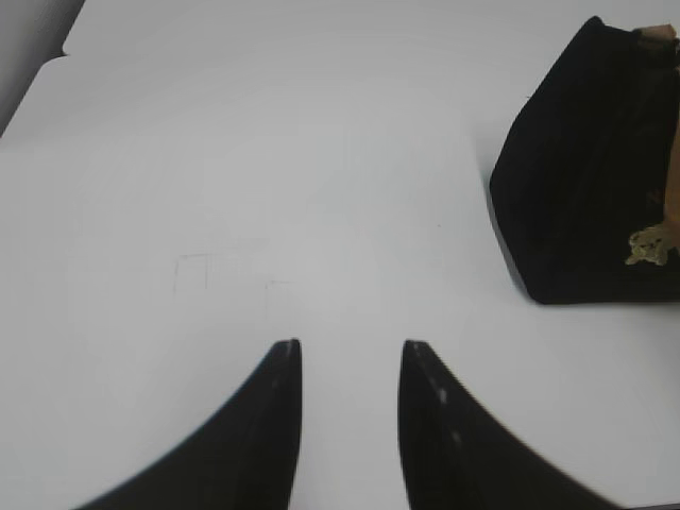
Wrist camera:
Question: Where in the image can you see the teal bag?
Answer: not visible

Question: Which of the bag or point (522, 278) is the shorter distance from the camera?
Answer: bag

